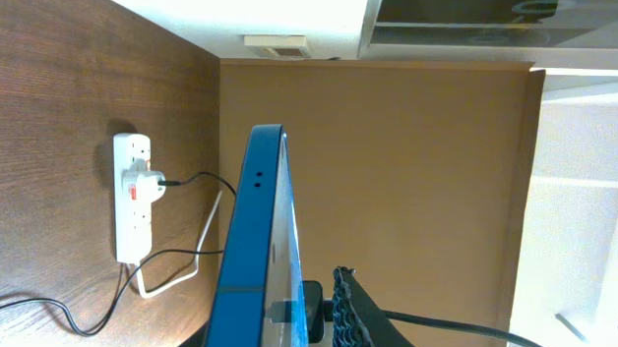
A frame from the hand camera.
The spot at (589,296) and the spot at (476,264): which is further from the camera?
the spot at (589,296)
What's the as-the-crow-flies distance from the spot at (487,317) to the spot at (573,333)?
191.1 centimeters
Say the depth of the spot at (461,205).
78.6 centimeters
